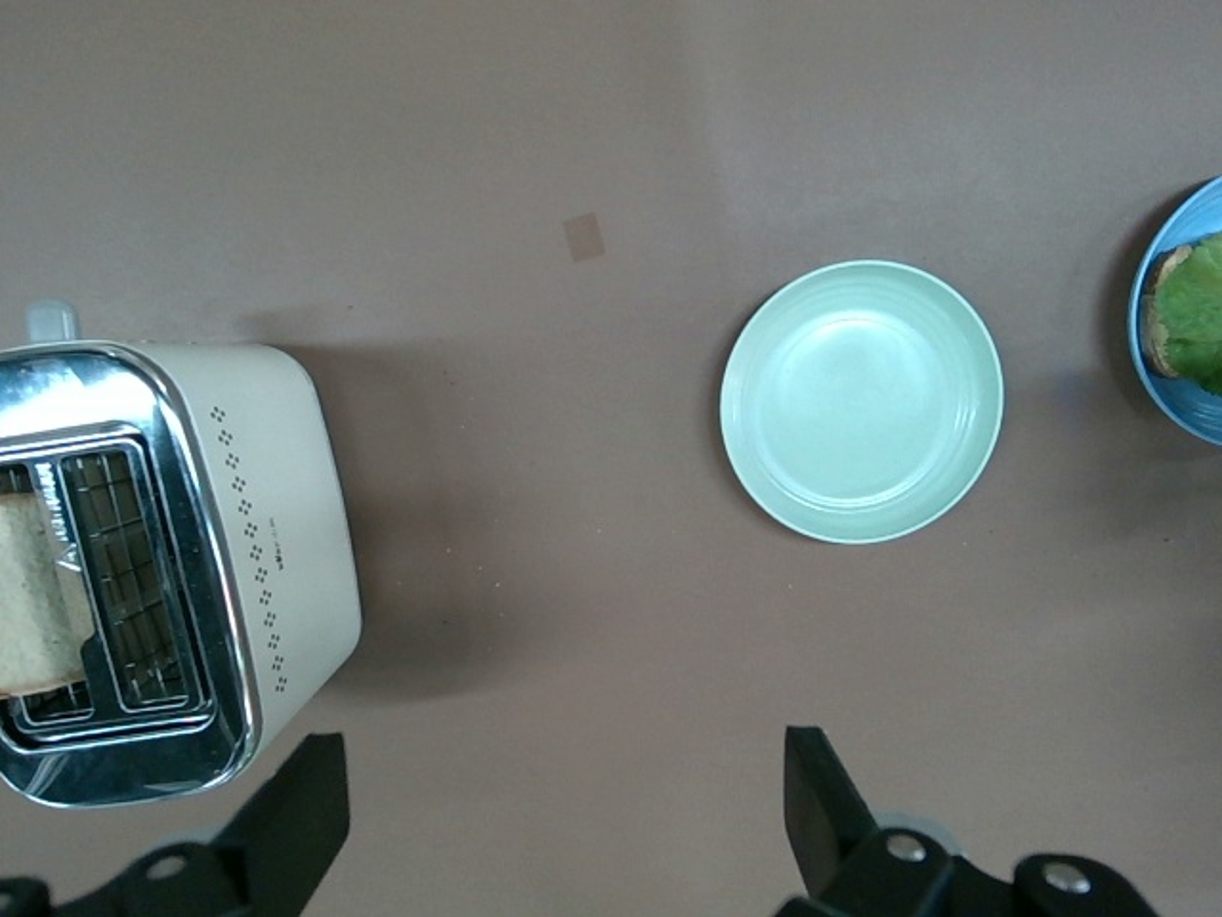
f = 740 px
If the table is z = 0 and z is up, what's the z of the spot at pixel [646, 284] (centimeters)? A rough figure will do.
Relative to the table, the height of the spot at pixel [646, 284] is 0 centimeters.
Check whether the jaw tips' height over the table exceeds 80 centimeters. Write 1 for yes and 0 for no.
0
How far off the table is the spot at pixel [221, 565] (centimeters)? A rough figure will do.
The spot at pixel [221, 565] is 18 centimeters above the table.
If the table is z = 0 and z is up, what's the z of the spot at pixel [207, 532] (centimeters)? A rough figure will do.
Measured up from the table, the spot at pixel [207, 532] is at 18 centimeters.
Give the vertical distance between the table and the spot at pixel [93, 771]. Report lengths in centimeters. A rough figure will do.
The spot at pixel [93, 771] is 18 centimeters above the table.
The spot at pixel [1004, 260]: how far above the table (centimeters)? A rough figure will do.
Relative to the table, the height of the spot at pixel [1004, 260] is 0 centimeters.
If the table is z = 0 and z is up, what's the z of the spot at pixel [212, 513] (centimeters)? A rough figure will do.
The spot at pixel [212, 513] is 18 centimeters above the table.
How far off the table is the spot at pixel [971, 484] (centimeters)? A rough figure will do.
Measured up from the table, the spot at pixel [971, 484] is at 2 centimeters.
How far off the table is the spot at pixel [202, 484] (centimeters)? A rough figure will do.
Relative to the table, the height of the spot at pixel [202, 484] is 18 centimeters.
